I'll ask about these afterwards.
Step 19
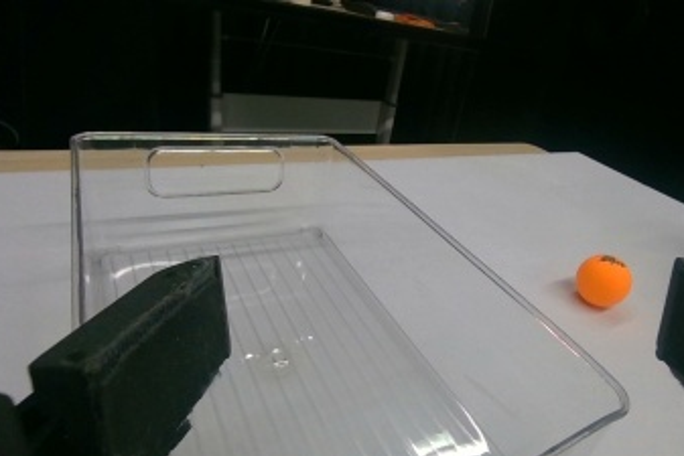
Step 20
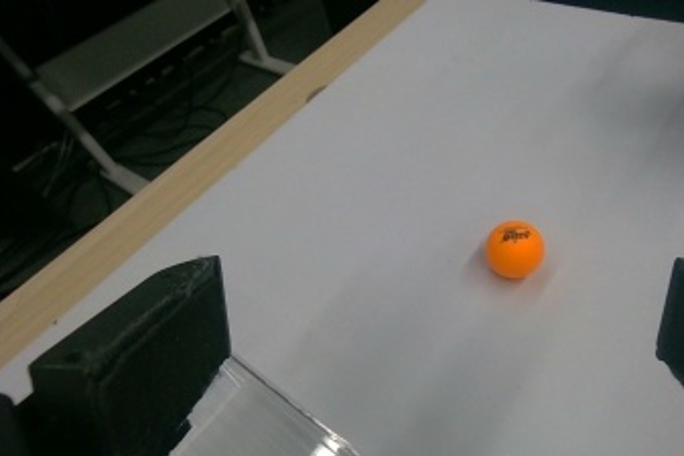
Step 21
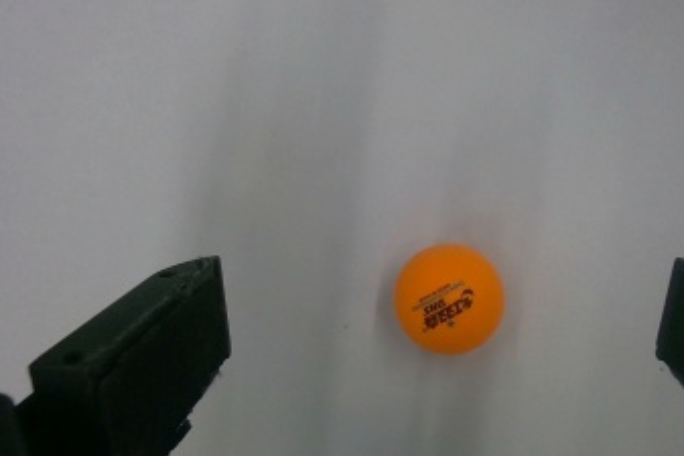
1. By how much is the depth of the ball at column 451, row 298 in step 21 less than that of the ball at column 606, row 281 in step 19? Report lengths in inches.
7.2 in
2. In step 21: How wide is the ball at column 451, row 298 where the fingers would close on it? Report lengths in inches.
1.5 in
